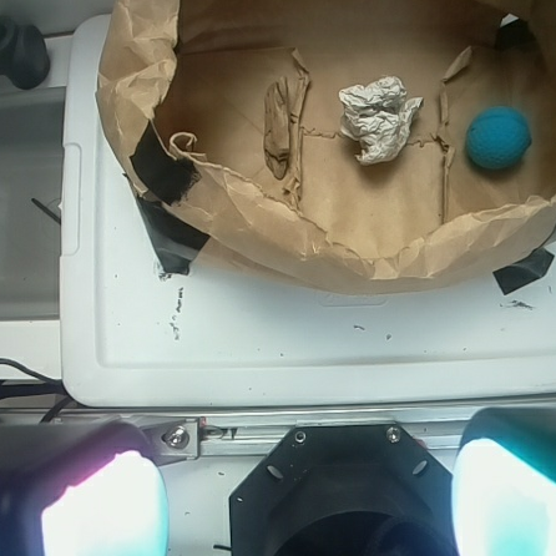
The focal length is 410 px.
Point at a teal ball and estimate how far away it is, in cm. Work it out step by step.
Pixel: (500, 137)
Opposite edges: (466, 138), (530, 138)
Size in pixels = 530 - 466 = 64 px
True size: about 3.9 cm
Depth = focal length * true size / size in pixels = 410 * 3.9 / 64 = 25.0 cm
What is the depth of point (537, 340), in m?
0.272
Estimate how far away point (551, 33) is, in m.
0.213
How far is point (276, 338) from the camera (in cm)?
27.8
